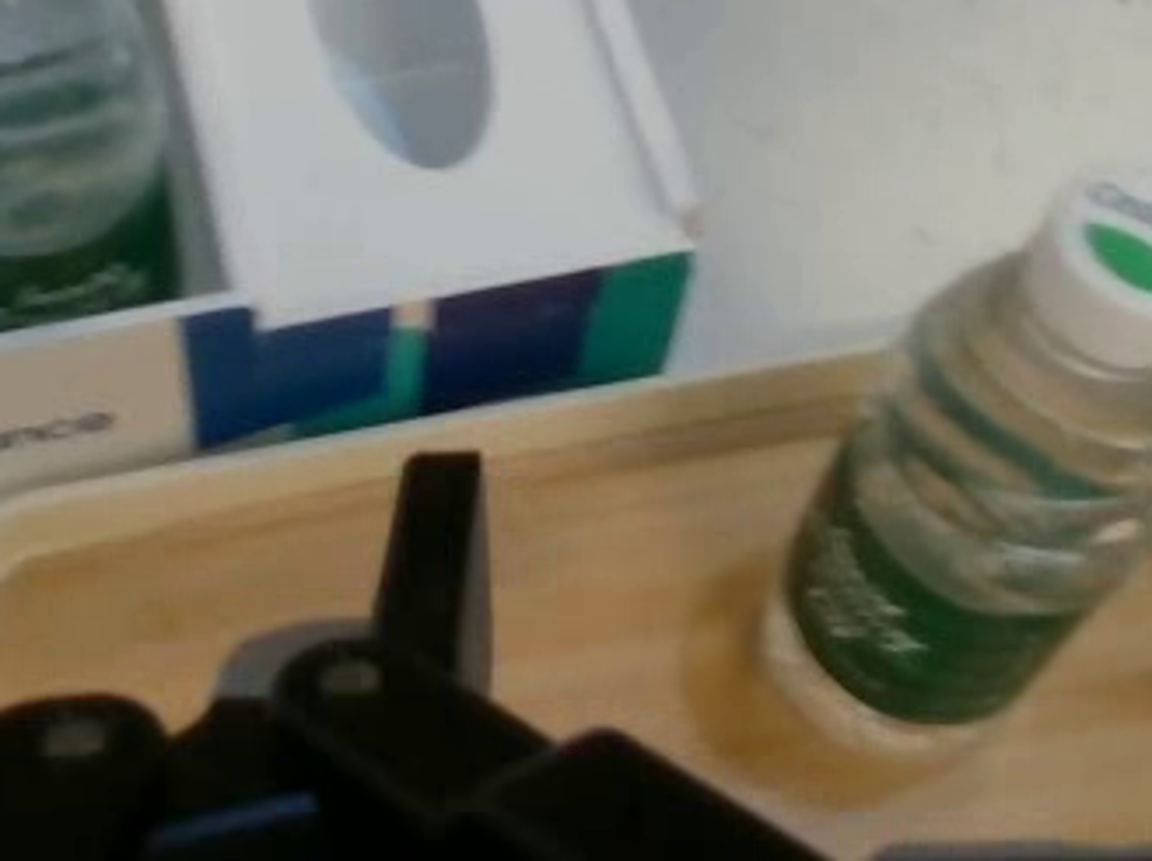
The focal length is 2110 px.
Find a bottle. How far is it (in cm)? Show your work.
Position in the image: (1003, 481)
Edge pixels: (877, 386), (1149, 545)
Apparent span = √((1149 − 877)² + (545 − 386)²) = 315 px
Physical span ≈ 5.8 cm
Distance from the camera = focal length × physical span ÷ apparent span = 2110 × 5.8 ÷ 315 = 38.9 cm
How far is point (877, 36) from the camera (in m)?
0.603
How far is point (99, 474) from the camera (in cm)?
49.3
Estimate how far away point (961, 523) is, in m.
0.392
